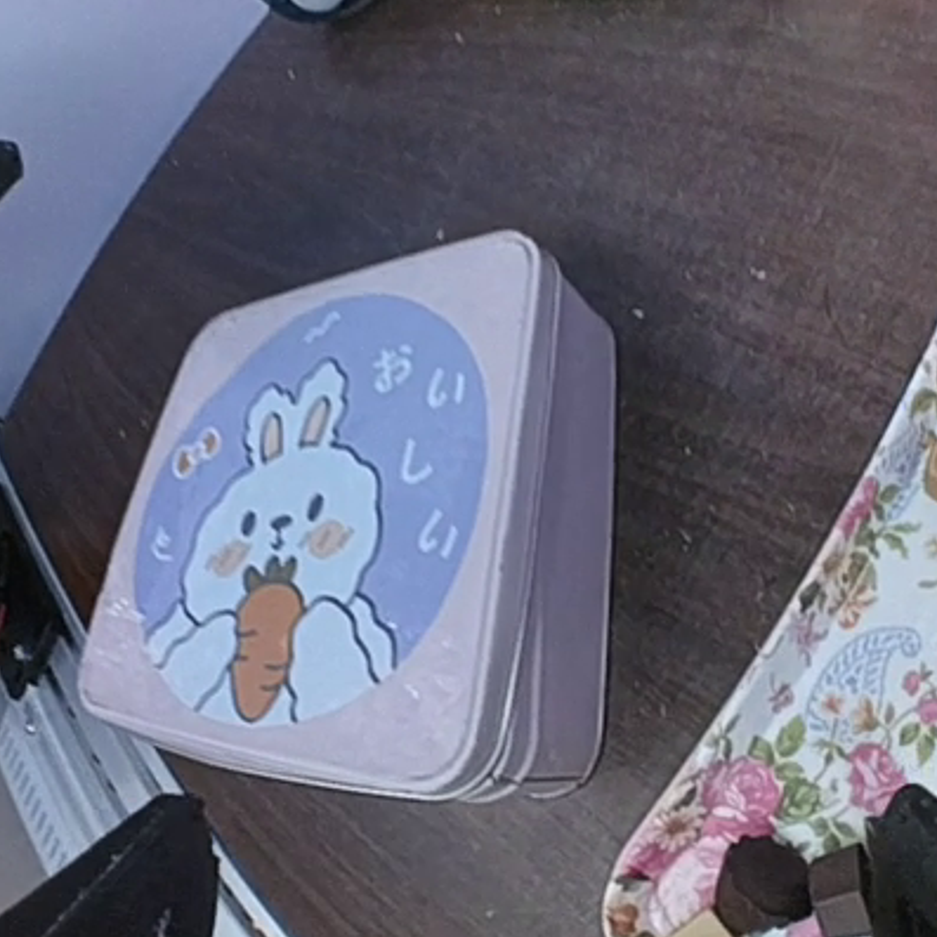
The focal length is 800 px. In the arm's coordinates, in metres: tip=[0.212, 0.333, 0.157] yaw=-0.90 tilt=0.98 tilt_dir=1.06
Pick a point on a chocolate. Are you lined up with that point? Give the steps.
Chocolate: pixel (763, 874)
Spot straight below the gripper: (785, 801)
Gap right in the image ≈ -0.004 m
Gap up in the image ≈ -0.020 m
Image right, in the arm's axes = (cos(yaw), sin(yaw)) = (cos(-0.90), sin(-0.90)) = (0.622, -0.783)
Image up, in the arm's axes = (-sin(yaw), cos(yaw)) = (0.783, 0.622)
Move = gap right × image right + gap up × image up = -0.004 × (0.622, -0.783) + (-0.020) × (0.783, 0.622) = (-0.018, -0.009) m
New position = tip + move = (0.212, 0.333) + (-0.018, -0.009) = (0.194, 0.324) m
Length of the move = √((-0.018)² + (-0.009)²) = 0.02012 m
Lined up (within 0.02 m)? 0.02012 ≥ 0.02, so no
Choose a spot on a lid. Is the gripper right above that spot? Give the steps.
Lid: pixel (312, 603)
Spot straight below the gripper: (785, 801)
Gap right in the image ≈ -0.128 m
Gap up in the image ≈ 0.064 m
Image right, in the arm's axes = (cos(yaw), sin(yaw)) = (cos(-0.90), sin(-0.90)) = (0.622, -0.783)
Image up, in the arm's axes = (-sin(yaw), cos(yaw)) = (0.783, 0.622)
Move = gap right × image right + gap up × image up = -0.128 × (0.622, -0.783) + 0.064 × (0.783, 0.622) = (-0.030, 0.140) m
New position = tip + move = (0.212, 0.333) + (-0.030, 0.140) = (0.182, 0.473) m
Length of the move = √((-0.030)² + 0.140²) = 0.143 m
Lined up (within 0.02 m)? 0.143 ≥ 0.02, so no
